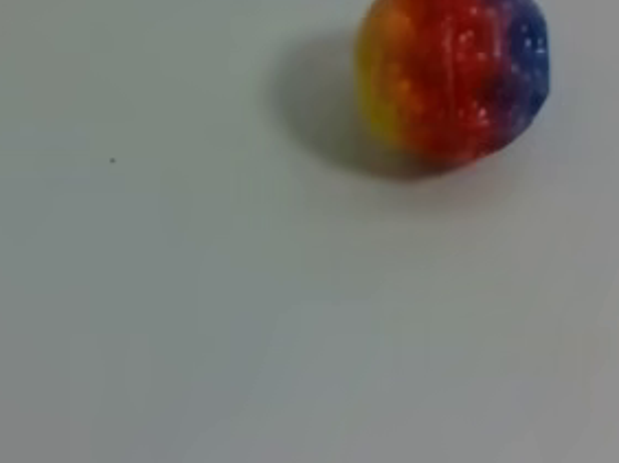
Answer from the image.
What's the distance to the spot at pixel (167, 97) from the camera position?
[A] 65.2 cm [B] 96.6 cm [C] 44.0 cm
C
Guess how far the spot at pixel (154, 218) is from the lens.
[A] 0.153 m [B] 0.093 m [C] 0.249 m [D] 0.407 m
D
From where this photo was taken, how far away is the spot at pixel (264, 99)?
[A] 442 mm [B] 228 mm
A
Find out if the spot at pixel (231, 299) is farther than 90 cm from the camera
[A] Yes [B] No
B
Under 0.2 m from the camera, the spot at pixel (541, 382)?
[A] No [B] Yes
A
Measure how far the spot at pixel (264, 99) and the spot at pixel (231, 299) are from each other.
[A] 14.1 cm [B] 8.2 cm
B
